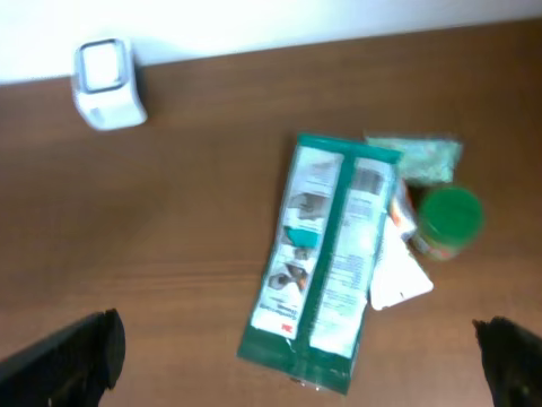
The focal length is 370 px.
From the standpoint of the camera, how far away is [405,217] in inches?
17.37

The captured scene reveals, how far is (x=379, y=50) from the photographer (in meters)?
0.632

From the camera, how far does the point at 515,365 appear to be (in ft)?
0.252

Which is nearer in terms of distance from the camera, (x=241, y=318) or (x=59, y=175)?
(x=241, y=318)

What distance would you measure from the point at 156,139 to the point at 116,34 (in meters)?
0.197

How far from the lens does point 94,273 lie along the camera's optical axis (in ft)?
1.721

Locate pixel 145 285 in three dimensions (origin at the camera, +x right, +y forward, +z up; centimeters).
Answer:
(-16.9, 50.6, -11.1)

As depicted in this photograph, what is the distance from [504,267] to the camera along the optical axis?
445 mm

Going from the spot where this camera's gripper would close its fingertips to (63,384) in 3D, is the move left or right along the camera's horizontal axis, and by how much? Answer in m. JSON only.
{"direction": "left", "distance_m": 0.050}

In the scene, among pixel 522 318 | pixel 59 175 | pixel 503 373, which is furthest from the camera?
pixel 59 175

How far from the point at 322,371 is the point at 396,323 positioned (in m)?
0.106

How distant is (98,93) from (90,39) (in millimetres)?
129

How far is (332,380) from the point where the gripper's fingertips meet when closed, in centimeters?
37.0

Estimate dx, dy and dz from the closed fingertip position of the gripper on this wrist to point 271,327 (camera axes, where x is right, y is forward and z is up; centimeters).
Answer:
(-0.4, 35.8, -11.8)

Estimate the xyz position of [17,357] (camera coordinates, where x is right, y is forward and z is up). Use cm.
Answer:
(-4.8, 7.3, -3.0)

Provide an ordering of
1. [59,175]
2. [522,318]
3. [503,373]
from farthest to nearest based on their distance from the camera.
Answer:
[59,175], [522,318], [503,373]

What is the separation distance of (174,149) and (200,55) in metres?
0.203

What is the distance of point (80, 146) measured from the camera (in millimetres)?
628

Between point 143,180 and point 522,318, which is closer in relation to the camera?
point 522,318

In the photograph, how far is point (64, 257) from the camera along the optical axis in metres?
0.542

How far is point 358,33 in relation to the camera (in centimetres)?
64.1

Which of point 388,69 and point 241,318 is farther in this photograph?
point 388,69

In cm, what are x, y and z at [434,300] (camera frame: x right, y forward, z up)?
(20.3, 44.2, -12.0)

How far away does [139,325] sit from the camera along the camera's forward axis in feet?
1.585

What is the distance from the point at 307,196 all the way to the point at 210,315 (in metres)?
0.198

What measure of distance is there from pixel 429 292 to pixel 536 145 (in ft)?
0.923

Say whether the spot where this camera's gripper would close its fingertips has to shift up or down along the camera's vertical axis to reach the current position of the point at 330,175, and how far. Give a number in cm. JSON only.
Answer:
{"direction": "up", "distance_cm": 7.1}
